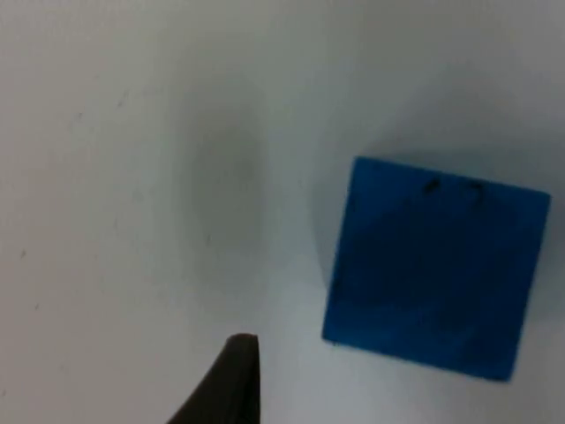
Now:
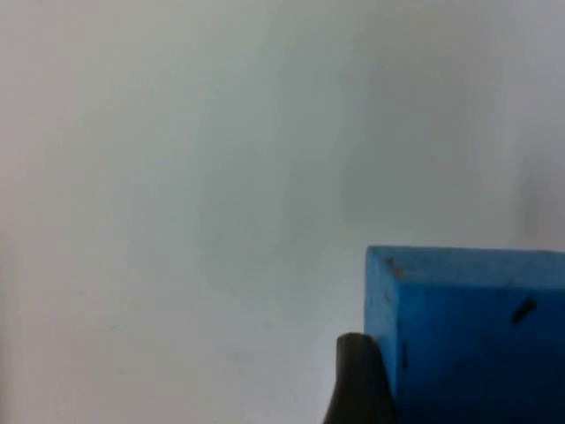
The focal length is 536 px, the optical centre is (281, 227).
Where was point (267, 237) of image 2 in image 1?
[197, 139]
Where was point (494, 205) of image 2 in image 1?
[486, 71]
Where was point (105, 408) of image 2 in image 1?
[25, 363]
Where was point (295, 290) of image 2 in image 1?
[239, 204]
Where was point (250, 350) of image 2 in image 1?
[190, 282]
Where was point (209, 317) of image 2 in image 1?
[136, 246]
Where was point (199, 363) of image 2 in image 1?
[131, 302]
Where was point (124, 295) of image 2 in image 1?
[27, 227]
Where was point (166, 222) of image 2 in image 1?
[65, 130]
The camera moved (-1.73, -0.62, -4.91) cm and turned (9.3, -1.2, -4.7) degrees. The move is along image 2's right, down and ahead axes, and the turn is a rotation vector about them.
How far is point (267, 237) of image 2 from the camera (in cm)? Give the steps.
In image 1: (197, 139)
Lens distortion: small
With the camera's turn undone = (197, 139) rotated by (-9.3, 1.2, 4.7) degrees = (213, 221)
Parallax in x = 213 − 267 = -54 px
Pixels from centre = 213 − 281 = -68 px
Depth = (focal length × move right − pixels from centre × move ahead) / parallax = (536 × (-1.73) − (-68) × (-4.91)) / (-54) = (-927.28 − 333.88) / (-54) = -1261.16 / (-54) = 23.4 cm
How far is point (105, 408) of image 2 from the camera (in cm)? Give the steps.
In image 1: (25, 363)
Lens distortion: small
With the camera's turn undone = (25, 363) rotated by (-9.3, 1.2, 4.7) degrees = (11, 436)
Parallax in x = 11 − 105 = -94 px
Pixels from centre = 11 − 281 = -270 px
Depth = (focal length × move right − pixels from centre × move ahead) / parallax = (536 × (-1.73) − (-270) × (-4.91)) / (-94) = (-927.28 − 1325.7) / (-94) = -2252.98 / (-94) = 24.0 cm
